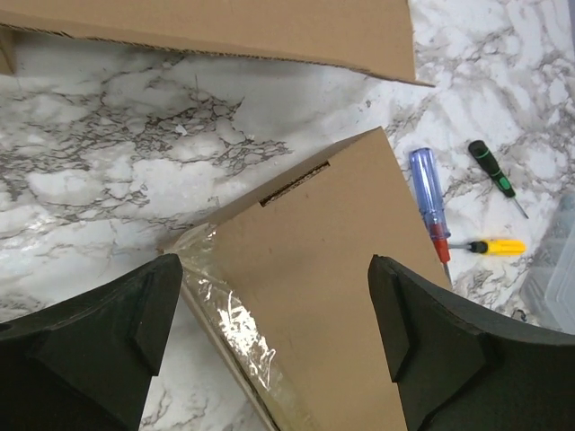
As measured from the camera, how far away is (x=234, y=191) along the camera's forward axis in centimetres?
27.4

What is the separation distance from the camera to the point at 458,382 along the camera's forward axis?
0.07 m

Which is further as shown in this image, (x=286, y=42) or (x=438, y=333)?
(x=286, y=42)

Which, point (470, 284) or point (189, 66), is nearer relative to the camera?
point (189, 66)

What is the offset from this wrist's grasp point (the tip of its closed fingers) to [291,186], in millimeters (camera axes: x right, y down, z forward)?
(7, -41, 79)

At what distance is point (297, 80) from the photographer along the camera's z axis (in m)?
0.30

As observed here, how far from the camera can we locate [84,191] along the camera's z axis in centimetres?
22.5

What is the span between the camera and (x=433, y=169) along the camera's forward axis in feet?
1.19

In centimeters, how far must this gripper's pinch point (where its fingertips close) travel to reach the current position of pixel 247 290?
6.8

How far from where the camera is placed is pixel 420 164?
36.0cm

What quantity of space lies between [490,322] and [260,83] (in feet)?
0.85

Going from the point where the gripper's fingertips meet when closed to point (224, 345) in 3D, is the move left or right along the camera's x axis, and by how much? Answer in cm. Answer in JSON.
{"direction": "left", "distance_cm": 3.2}

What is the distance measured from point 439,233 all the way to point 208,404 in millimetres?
268

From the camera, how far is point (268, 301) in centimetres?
21.6

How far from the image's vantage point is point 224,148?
0.27 meters

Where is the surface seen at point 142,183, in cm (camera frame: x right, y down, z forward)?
(-10.2, -2.5, 24.2)

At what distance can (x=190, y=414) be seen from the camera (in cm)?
25.2

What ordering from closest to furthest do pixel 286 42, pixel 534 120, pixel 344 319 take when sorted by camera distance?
1. pixel 286 42
2. pixel 344 319
3. pixel 534 120

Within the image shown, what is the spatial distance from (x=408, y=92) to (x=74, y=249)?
339mm

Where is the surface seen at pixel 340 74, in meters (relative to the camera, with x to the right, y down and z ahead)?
(0.047, -0.136, 0.329)

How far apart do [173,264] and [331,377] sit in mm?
151

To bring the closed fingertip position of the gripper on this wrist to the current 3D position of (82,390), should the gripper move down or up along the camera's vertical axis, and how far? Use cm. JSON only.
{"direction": "down", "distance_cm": 2.0}

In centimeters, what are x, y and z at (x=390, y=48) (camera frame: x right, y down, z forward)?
(6.7, -11.6, 23.6)

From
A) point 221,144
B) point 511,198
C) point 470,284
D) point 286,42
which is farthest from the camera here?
point 511,198

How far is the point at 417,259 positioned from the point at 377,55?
0.508ft

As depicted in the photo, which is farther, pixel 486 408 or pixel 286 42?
pixel 286 42

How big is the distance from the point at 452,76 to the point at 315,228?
0.30 metres
